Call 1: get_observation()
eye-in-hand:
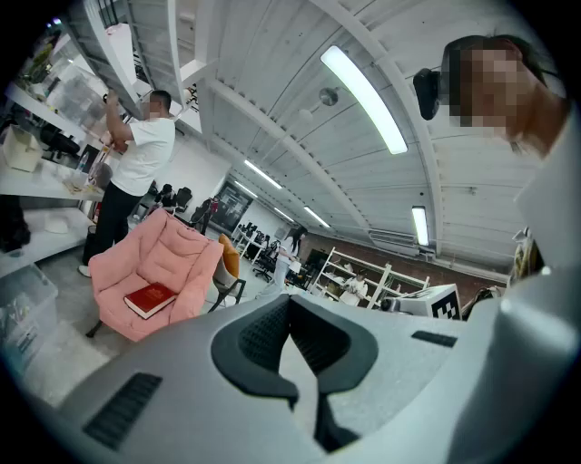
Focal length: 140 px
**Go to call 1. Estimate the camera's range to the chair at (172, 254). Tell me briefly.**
The chair at (172, 254) is at a depth of 2.8 ft.

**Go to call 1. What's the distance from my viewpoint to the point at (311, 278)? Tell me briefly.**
From where the picture was taken, the point at (311, 278) is about 15.2 ft away.

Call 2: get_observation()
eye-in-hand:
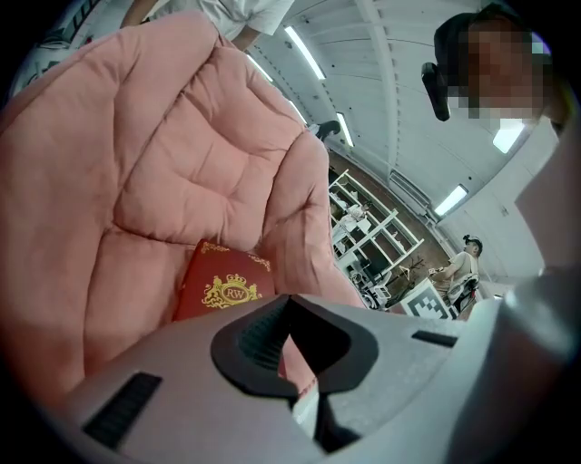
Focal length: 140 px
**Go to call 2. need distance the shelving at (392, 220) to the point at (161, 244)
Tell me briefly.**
The Euclidean distance from the shelving at (392, 220) to the point at (161, 244) measures 14.4 ft.

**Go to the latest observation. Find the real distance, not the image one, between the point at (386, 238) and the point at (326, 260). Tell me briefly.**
Measured point to point, the point at (386, 238) and the point at (326, 260) are 13.1 ft apart.

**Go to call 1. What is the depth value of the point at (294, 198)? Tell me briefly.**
In camera coordinates, the point at (294, 198) has a depth of 15.9 ft.

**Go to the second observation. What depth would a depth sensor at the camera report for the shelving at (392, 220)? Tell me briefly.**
Measured from the camera, the shelving at (392, 220) is 10.8 ft away.

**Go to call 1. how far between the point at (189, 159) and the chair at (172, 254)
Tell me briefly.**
The 3D distance between the point at (189, 159) and the chair at (172, 254) comes to 16.2 ft.

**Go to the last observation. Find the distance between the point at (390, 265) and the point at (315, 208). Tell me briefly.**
The Euclidean distance from the point at (390, 265) to the point at (315, 208) measures 11.9 ft.

